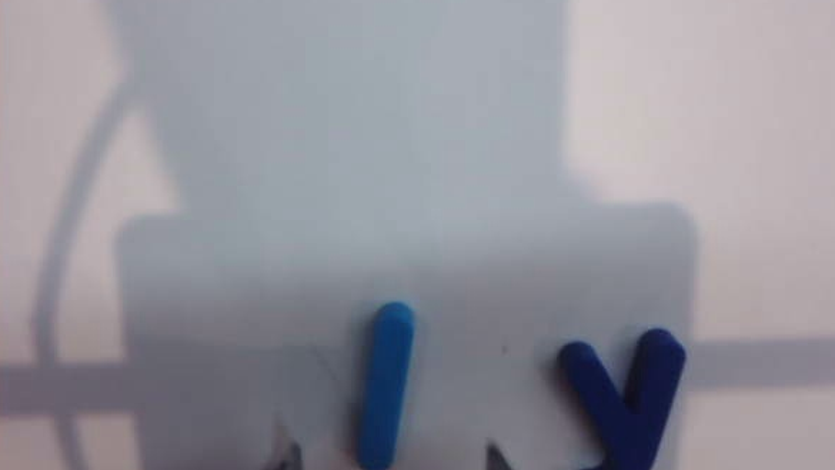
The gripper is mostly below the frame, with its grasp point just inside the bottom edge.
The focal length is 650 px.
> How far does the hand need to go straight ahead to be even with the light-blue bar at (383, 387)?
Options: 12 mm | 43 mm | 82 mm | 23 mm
23 mm
